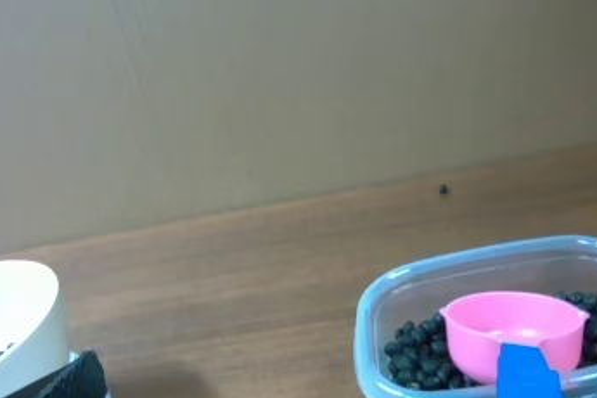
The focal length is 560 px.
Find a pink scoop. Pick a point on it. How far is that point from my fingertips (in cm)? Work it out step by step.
Where the fingertips would meet: pixel (377, 391), depth: about 9.5 cm
Pink scoop: pixel (494, 317), depth: about 31.9 cm
Forward = object depth - fingertip depth = 31.9 - 9.5 = 22.4 cm
Right of the fingertips: about 6.6 cm
Down from the fingertips: about 4.0 cm
Distance = sqrt(forward^2 + right^2 + down^2) = sqrt(22.4^2 + 6.6^2 + 4.0^2) = 23.7 cm
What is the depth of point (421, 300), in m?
0.342
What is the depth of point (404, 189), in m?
0.619
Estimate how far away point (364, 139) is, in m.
0.623
